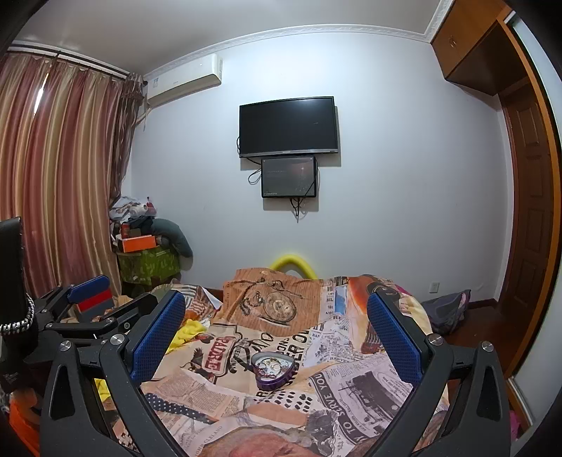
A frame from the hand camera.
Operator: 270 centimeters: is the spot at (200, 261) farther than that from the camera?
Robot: no
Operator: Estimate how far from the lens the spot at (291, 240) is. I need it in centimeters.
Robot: Somewhere near 163.9 centimeters.
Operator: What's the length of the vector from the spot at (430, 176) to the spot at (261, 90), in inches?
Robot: Around 59.0 inches.
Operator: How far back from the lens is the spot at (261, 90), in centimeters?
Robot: I'd estimate 151.0 centimeters.
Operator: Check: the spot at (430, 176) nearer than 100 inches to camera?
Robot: yes
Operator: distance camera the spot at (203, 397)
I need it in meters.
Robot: Estimated at 0.337 meters.
